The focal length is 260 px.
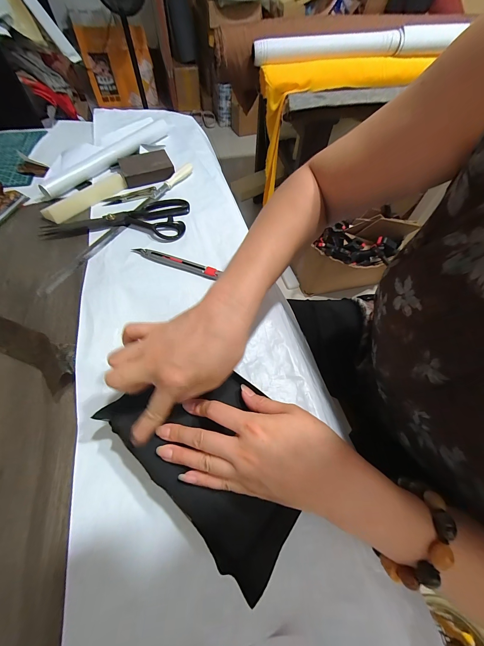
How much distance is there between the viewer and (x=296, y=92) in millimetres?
722

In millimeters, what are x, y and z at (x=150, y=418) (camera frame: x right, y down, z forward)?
(-86, 91, 246)

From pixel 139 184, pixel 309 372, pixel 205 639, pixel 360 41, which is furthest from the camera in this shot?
pixel 360 41

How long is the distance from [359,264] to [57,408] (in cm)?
111.1

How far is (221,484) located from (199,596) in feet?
0.30

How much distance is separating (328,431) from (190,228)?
38.5 centimetres

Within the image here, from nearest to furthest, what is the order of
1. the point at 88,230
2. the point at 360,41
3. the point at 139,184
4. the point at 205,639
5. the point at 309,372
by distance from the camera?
the point at 205,639 → the point at 309,372 → the point at 88,230 → the point at 139,184 → the point at 360,41

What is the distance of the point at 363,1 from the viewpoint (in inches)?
64.23

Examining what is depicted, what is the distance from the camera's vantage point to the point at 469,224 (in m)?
0.18

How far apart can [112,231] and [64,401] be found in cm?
29.3

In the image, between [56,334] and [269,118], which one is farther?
[269,118]

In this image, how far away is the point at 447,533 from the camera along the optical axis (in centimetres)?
18.0

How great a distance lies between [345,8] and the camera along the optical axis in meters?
1.57

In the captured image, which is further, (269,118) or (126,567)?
(269,118)

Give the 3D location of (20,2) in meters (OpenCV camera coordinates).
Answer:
(-0.743, -1.072, 0.869)

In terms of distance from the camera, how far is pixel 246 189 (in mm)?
1393

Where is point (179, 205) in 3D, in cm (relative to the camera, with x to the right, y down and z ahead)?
(-11.5, -21.6, 47.8)

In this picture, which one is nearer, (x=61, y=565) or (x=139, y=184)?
(x=61, y=565)

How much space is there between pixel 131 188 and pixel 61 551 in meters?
0.55

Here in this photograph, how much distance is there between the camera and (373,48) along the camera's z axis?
0.72m

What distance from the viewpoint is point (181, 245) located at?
1.409ft

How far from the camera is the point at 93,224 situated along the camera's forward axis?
449 mm

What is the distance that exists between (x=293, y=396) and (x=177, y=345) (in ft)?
0.52
